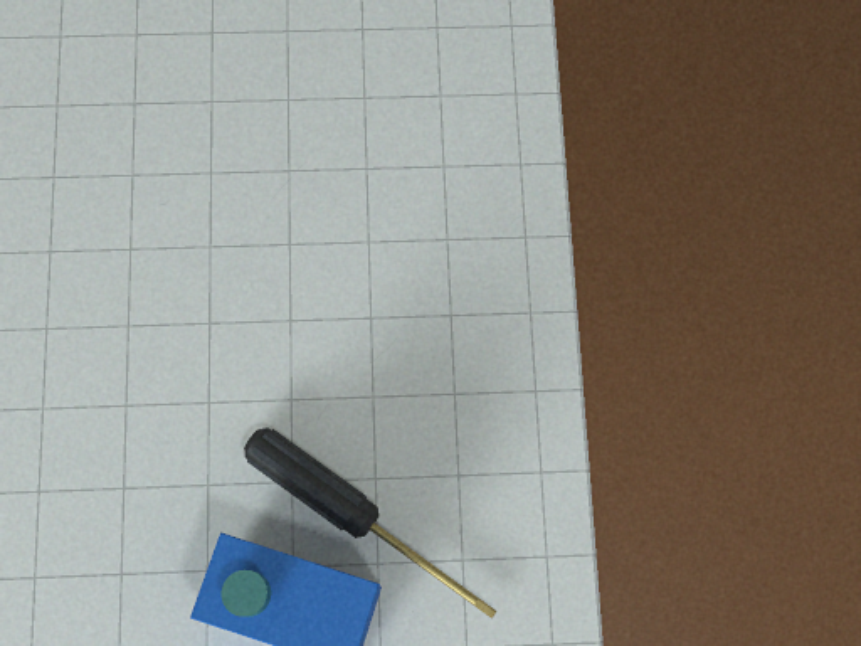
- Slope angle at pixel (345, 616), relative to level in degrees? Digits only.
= 0
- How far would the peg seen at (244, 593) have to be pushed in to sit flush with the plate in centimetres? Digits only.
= 1.5
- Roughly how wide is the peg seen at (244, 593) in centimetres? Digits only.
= 1.8
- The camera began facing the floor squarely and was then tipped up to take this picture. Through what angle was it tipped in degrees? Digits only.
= 15
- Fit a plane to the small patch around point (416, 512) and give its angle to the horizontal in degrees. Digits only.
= 0
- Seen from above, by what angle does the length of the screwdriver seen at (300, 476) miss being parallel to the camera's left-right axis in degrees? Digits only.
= 35
